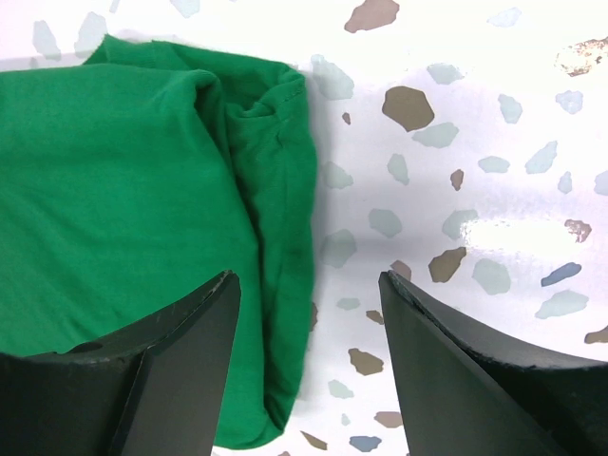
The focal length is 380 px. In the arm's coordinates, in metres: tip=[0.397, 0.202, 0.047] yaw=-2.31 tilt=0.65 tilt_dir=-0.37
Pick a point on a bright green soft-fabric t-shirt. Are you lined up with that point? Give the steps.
Bright green soft-fabric t-shirt: pixel (159, 161)
Spot straight below the gripper: (328, 252)
Offset right in the picture ≈ -0.064 m
Offset up in the picture ≈ 0.045 m
Picture right, in the arm's axes = (cos(yaw), sin(yaw)) = (cos(-2.31), sin(-2.31)) = (-0.674, -0.739)
Picture up, in the arm's axes = (-sin(yaw), cos(yaw)) = (0.739, -0.674)
Move = offset right × picture right + offset up × picture up = -0.064 × (-0.674, -0.739) + 0.045 × (0.739, -0.674) = (0.076, 0.017) m
Target = tip + move = (0.397, 0.202) + (0.076, 0.017) = (0.473, 0.219) m
Length of the move = √(0.076² + 0.017²) = 0.078 m
Lined up (within 0.02 m)? 0.078 ≥ 0.02, so no
